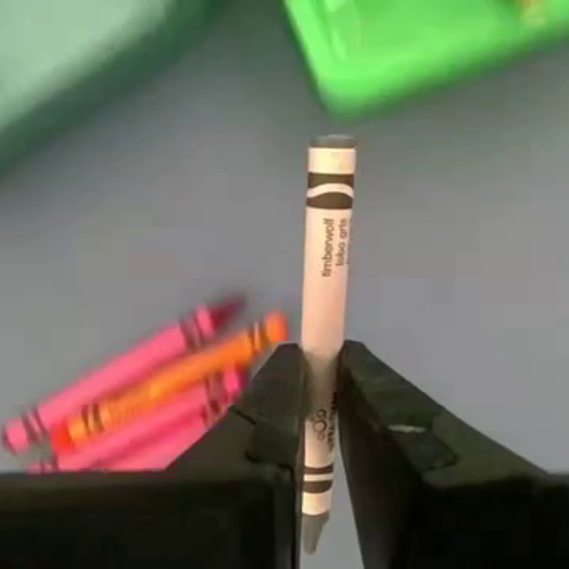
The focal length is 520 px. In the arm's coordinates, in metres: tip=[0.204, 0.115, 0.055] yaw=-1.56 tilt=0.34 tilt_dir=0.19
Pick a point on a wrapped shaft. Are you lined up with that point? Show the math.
Wrapped shaft: at (321, 351)
Spot straight below the gripper: (319, 334)
Gap right in the image ≈ -0.001 m
Gap up in the image ≈ 0.006 m, ignoring height (the point only appears below the landing spot because of the viewpoint)
Image right, in the arm's axes = (cos(yaw), sin(yaw)) = (cos(-1.56), sin(-1.56)) = (0.011, -1.000)
Image up, in the arm's axes = (-sin(yaw), cos(yaw)) = (1.000, 0.011)
Move = gap right · image right + gap up · image up = -0.001 · (0.011, -1.000) + 0.006 · (1.000, 0.011) = (0.006, 0.001) m
Target = tip + move = (0.204, 0.115) + (0.006, 0.001) = (0.210, 0.116) m
Length of the move = √(0.006² + 0.001²) = 0.006 m
Lined up (within 0.02 m)? 0.006 < 0.02, so yes
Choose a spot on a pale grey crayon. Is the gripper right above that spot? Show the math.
Pale grey crayon: at (326, 255)
Spot straight below the gripper: (319, 334)
Gap right in the image ≈ 0.000 m
Gap up in the image ≈ 0.024 m
Image right, in the arm's axes = (cos(yaw), sin(yaw)) = (cos(-1.56), sin(-1.56)) = (0.011, -1.000)
Image up, in the arm's axes = (-sin(yaw), cos(yaw)) = (1.000, 0.011)
Move = gap right · image right + gap up · image up = 0.000 · (0.011, -1.000) + 0.024 · (1.000, 0.011) = (0.024, 0.000) m
Target = tip + move = (0.204, 0.115) + (0.024, 0.000) = (0.228, 0.115) m
Length of the move = √(0.024² + 0.000²) = 0.024 m
Lined up (within 0.02 m)? 0.024 ≥ 0.02, so no
